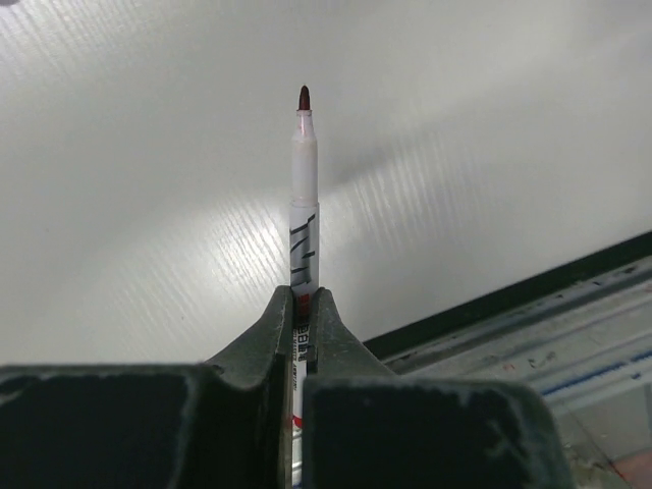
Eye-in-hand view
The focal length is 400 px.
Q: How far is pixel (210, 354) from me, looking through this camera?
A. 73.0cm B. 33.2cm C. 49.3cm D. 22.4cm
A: D
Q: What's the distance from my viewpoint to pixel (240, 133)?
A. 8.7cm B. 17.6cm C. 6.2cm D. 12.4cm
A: B
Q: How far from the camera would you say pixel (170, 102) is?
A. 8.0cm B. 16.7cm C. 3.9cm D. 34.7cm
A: B
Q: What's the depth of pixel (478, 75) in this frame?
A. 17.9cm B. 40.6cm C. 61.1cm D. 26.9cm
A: A
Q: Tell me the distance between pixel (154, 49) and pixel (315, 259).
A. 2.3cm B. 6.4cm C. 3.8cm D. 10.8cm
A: D
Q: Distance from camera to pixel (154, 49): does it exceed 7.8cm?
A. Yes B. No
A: A
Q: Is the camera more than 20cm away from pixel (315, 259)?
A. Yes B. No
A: B
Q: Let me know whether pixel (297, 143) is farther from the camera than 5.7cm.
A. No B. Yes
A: B
